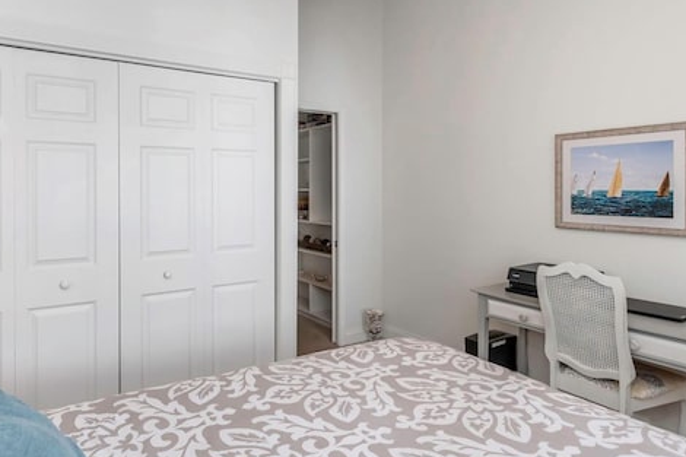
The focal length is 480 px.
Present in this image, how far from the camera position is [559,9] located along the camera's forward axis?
320 cm

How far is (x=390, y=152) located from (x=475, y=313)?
1.53m

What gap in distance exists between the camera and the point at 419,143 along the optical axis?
13.3 feet

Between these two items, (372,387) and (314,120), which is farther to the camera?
(314,120)

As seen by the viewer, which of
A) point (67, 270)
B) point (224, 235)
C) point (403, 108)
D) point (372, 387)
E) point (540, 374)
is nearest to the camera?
point (372, 387)

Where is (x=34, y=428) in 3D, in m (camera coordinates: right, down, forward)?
(-0.51, 0.33, 0.77)

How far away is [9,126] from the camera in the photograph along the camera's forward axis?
6.75 feet

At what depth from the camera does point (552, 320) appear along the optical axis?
8.75 feet

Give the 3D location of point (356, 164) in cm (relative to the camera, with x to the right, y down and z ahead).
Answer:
(11, -57, 421)

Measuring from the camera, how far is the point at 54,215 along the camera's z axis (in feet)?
7.25

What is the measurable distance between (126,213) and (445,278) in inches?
99.4

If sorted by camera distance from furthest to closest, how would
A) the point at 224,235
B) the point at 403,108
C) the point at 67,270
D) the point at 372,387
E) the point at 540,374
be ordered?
1. the point at 403,108
2. the point at 540,374
3. the point at 224,235
4. the point at 67,270
5. the point at 372,387

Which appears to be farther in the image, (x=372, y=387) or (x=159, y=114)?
(x=159, y=114)

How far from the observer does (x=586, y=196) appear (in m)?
3.14

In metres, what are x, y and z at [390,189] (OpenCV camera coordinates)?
(0.41, -0.36, 4.32)

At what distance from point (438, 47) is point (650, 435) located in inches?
124

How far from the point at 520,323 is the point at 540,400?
1.37 m

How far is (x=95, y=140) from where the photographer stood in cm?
229

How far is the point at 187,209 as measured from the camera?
262cm

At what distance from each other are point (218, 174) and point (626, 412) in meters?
2.38

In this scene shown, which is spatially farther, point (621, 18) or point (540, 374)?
point (540, 374)

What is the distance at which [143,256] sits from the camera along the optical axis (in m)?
2.48

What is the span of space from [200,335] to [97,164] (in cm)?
110
